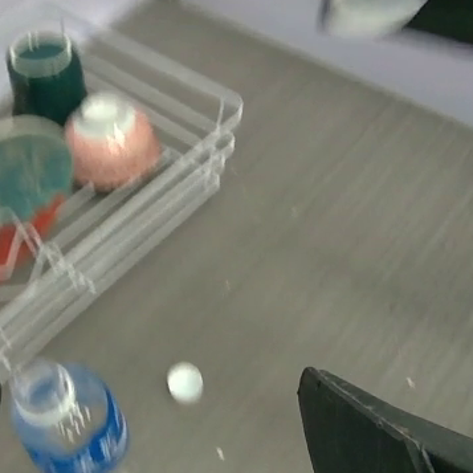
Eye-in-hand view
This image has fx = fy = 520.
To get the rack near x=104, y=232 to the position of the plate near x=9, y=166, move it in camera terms 6.2 centimeters to the left, 3.3 centimeters up and 13.8 centimeters back.
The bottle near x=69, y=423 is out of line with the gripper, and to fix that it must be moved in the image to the right.
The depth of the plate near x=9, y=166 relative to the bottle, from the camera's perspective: farther.
